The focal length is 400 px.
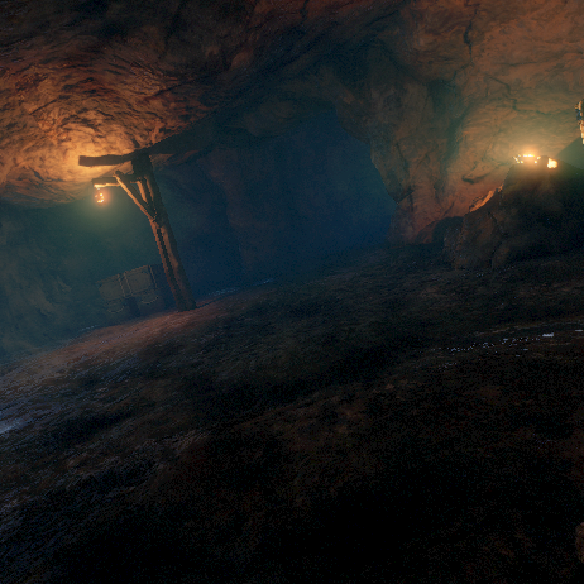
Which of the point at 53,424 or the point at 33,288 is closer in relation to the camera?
the point at 53,424

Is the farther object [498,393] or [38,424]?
[38,424]

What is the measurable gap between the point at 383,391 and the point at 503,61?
31.2ft

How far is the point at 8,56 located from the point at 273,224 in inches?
403

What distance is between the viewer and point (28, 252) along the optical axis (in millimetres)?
15922

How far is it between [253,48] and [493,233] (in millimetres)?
5193

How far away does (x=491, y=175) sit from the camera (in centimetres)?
988

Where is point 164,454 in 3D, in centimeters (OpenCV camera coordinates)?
(-88, 112, 269)

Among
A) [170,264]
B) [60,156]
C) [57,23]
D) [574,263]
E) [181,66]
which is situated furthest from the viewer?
[170,264]

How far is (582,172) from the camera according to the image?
6756 mm

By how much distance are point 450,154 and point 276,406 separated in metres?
9.35

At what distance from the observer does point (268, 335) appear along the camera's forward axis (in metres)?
5.67

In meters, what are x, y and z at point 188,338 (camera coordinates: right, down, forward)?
(-1.81, 0.81, 6.84)

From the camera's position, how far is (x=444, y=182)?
1054 cm

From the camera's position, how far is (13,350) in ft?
47.9

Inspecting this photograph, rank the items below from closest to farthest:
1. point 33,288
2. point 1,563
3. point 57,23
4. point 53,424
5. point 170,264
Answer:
point 1,563 < point 53,424 < point 57,23 < point 170,264 < point 33,288

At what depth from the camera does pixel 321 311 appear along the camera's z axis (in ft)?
21.7

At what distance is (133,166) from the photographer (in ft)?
36.6

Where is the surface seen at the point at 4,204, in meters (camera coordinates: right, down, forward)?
(-9.70, -2.95, 12.68)

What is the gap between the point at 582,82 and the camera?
30.0ft

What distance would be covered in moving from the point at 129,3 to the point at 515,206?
6.18 metres

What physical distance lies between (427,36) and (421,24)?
27cm
